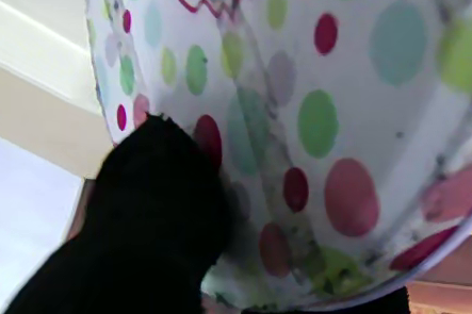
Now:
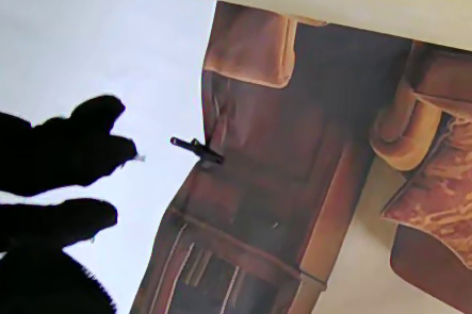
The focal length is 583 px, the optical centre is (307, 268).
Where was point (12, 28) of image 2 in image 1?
out of view
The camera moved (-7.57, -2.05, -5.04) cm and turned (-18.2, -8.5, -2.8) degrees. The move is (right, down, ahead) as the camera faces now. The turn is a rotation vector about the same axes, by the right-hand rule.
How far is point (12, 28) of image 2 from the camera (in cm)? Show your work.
In image 1: out of view, so can't triangulate
Depth by eye ≈ 96.1 cm
